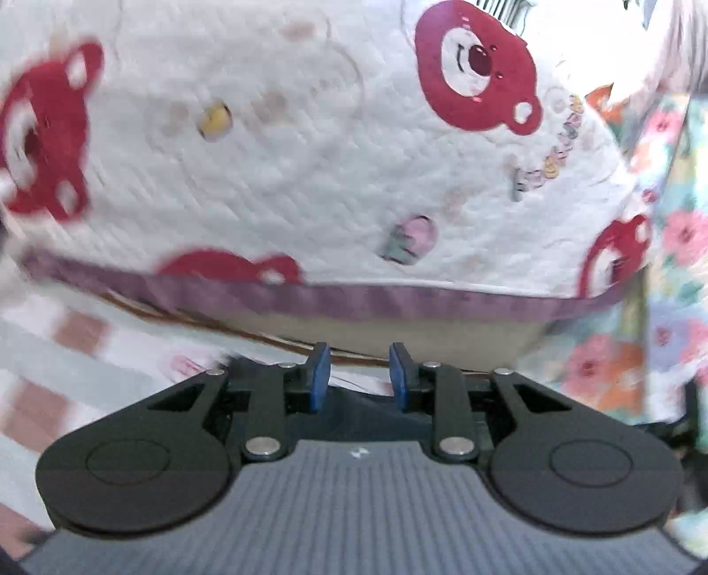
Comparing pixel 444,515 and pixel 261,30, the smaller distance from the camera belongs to pixel 444,515.
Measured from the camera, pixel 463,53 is thirty-five centimetres away.
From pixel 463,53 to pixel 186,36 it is thirty-four centimetres.
